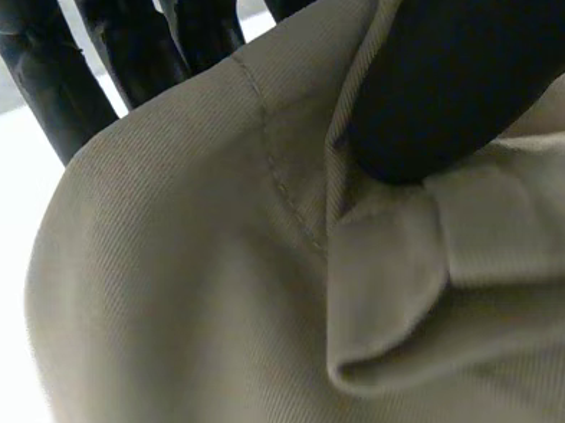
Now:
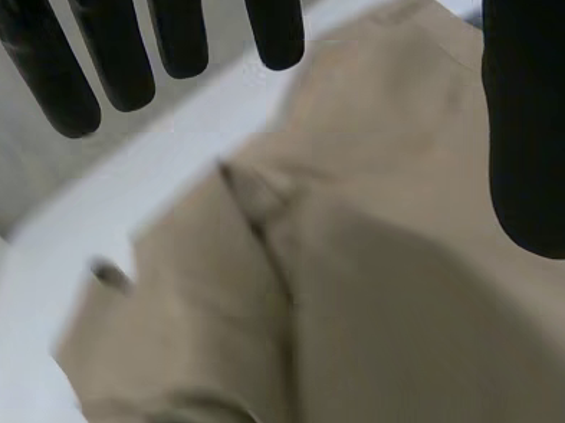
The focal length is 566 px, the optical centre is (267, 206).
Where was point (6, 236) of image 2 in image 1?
out of view
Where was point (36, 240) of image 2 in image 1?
out of view
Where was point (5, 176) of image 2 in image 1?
out of view
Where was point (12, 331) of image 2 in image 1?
out of view
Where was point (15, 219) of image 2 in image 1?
out of view
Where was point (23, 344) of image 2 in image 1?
out of view
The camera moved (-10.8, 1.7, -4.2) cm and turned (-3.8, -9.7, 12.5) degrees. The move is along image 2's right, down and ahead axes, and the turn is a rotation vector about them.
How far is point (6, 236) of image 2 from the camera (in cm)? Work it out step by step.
In image 1: out of view, so can't triangulate
Depth by eye ≈ 75.5 cm
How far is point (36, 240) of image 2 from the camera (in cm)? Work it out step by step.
In image 1: out of view, so can't triangulate
Depth by eye ≈ 67.8 cm
